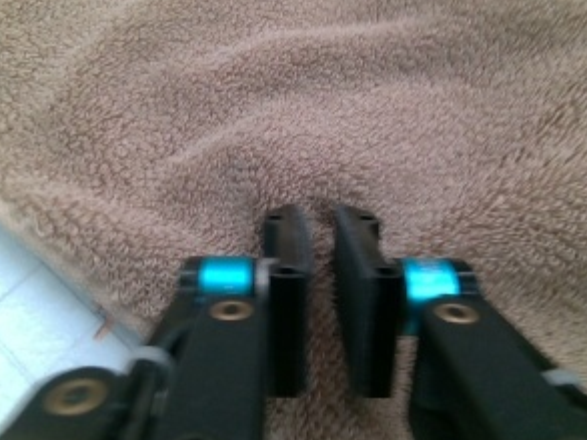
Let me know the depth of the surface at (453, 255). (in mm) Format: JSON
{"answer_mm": 106}
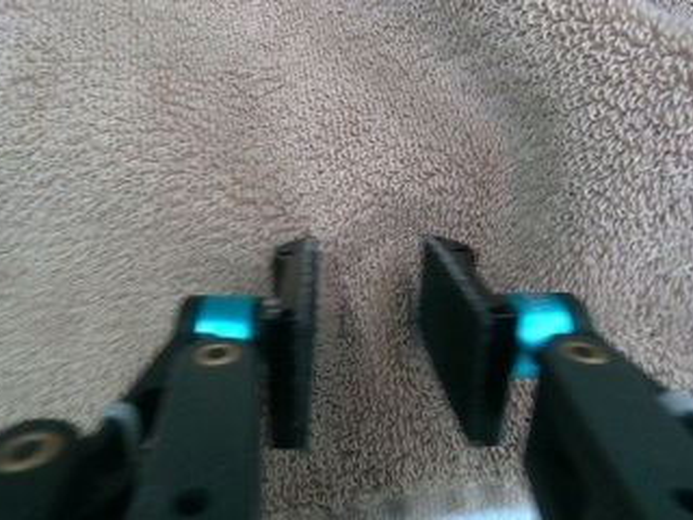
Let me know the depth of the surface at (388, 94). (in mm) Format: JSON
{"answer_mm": 153}
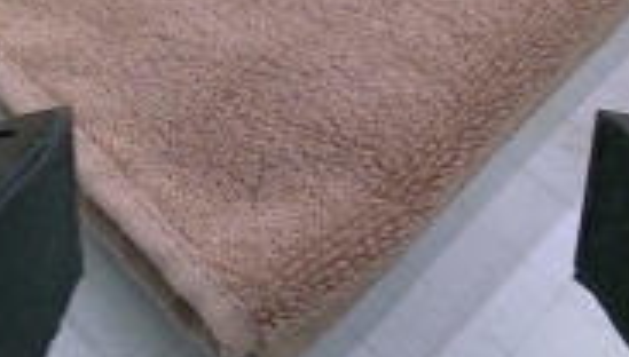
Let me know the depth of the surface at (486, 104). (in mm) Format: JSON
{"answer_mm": 157}
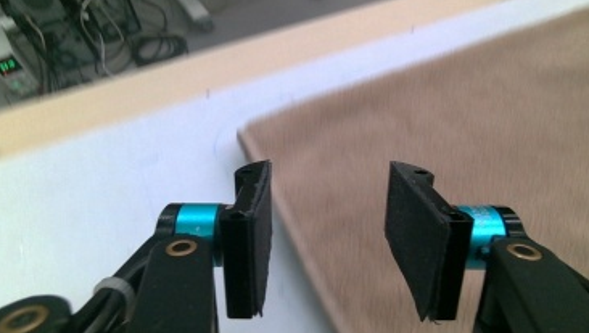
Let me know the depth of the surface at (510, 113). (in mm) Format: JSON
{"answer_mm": 261}
